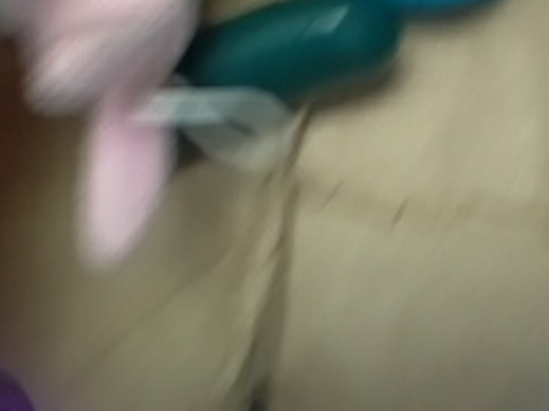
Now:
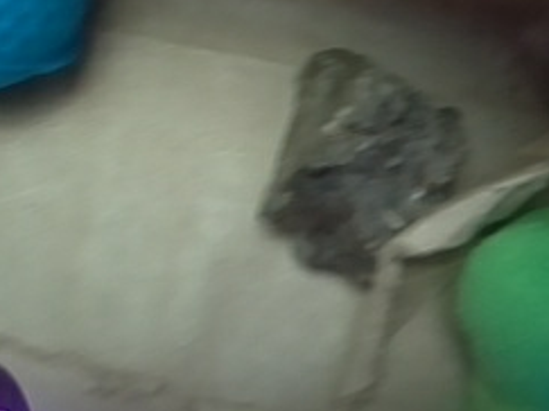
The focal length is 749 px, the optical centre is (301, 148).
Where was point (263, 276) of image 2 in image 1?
out of view
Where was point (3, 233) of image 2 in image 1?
[460, 121]
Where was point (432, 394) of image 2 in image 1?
out of view
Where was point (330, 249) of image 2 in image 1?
out of view
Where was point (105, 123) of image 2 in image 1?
[526, 26]
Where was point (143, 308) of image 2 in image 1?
out of view
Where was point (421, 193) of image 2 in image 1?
out of view
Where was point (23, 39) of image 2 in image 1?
out of view
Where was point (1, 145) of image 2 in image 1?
[447, 53]
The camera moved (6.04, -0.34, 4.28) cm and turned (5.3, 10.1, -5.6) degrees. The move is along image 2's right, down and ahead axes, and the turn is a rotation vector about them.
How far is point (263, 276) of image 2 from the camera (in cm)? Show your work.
Same point in image 1: out of view, so can't triangulate
Depth: about 13.8 cm
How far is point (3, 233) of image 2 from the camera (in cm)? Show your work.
Same point in image 1: (460, 121)
Lens distortion: small
Corrected for the turn = (460, 121) rotated by (-5.3, -10.1, 5.6) degrees = (324, 199)
Parallax in x = 324 - 3 = 321 px
Pixels from centre = 324 - 301 = 23 px
Depth = (focal length * move right - pixels from centre * move ahead) / parallax = (749 * 6.04 - 23 * 4.28) / 321 = (4523.96 - 98.44) / 321 = 4425.52 / 321 = 13.8 cm
